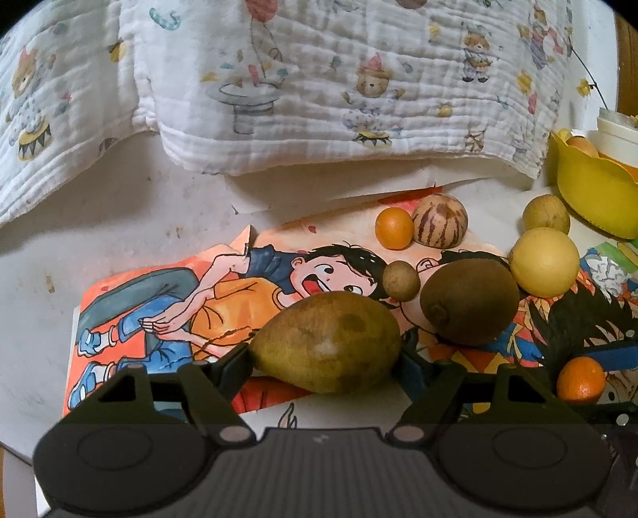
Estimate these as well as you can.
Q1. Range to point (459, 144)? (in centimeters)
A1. 23.6

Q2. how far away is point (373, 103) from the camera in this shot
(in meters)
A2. 0.188

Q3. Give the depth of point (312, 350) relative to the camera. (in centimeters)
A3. 12.4

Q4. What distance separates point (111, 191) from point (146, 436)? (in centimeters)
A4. 20.9

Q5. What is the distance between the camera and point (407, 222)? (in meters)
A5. 0.237

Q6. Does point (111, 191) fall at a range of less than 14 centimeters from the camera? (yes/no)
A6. no

